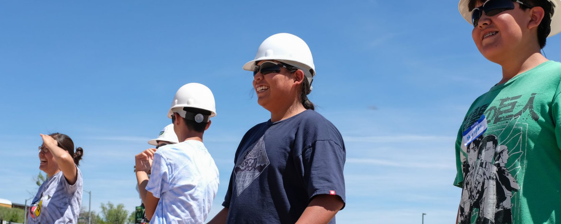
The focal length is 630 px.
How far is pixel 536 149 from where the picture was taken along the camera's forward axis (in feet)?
7.19

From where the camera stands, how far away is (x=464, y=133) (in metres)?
2.62

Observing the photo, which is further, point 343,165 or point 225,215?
point 225,215

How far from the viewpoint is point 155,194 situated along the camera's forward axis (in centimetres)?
421

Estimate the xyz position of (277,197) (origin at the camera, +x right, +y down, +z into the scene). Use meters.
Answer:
(-0.01, 0.39, 2.88)

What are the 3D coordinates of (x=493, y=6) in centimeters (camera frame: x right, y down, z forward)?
(86, -42, 254)

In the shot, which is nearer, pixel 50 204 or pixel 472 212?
pixel 472 212

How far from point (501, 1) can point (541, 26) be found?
22 cm

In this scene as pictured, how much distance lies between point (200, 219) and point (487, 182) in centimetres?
242

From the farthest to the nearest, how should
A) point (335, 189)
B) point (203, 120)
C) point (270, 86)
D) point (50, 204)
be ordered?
point (50, 204) > point (203, 120) > point (270, 86) > point (335, 189)

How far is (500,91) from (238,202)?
1.29m

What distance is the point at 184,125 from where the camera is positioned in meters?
4.69

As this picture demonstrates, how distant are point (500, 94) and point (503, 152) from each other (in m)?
0.30

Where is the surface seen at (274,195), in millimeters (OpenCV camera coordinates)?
(-29, 387, 2891)

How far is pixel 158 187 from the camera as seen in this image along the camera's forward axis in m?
4.19

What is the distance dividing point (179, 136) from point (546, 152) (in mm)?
3036

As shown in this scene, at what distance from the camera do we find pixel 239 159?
10.8 ft

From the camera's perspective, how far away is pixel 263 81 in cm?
323

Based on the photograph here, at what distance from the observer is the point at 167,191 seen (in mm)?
4217

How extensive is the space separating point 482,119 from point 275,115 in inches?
45.0

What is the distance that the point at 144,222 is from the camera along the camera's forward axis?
5736mm

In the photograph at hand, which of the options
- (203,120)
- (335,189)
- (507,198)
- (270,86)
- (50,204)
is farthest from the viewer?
(50,204)
